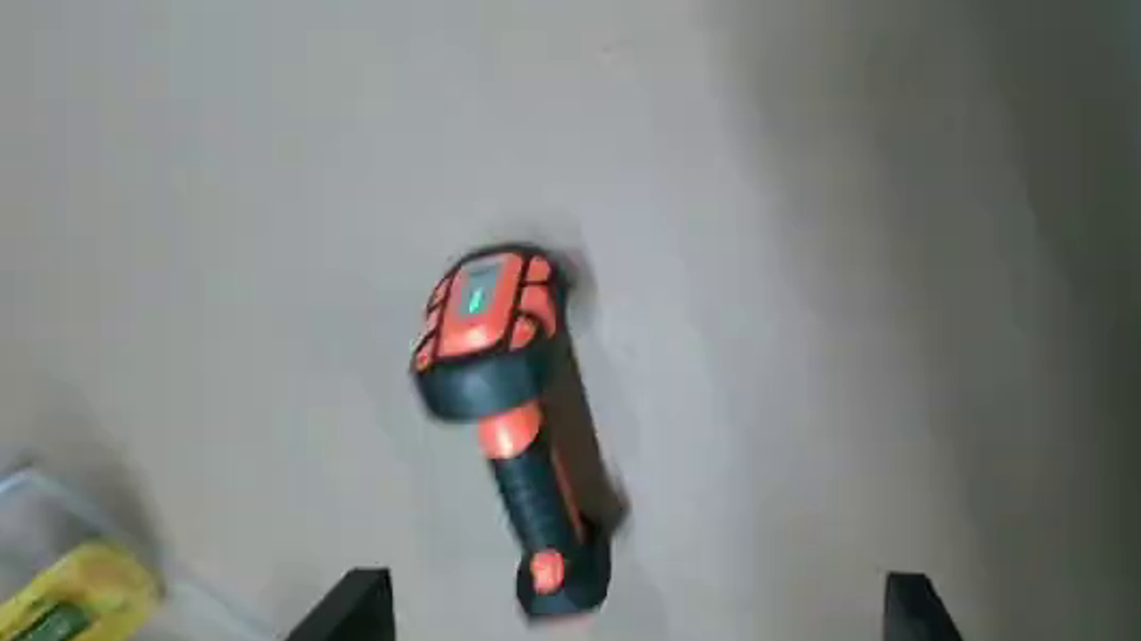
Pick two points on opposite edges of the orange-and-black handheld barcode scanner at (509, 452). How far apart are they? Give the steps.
Real size ≈ 19.8 cm
Edge pixels: (476, 251), (536, 615)
Size in the image = √((536 − 476)² + (615 − 251)²) = 369 px
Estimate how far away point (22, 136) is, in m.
0.461
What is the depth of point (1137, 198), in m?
0.449
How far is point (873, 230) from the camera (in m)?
0.457
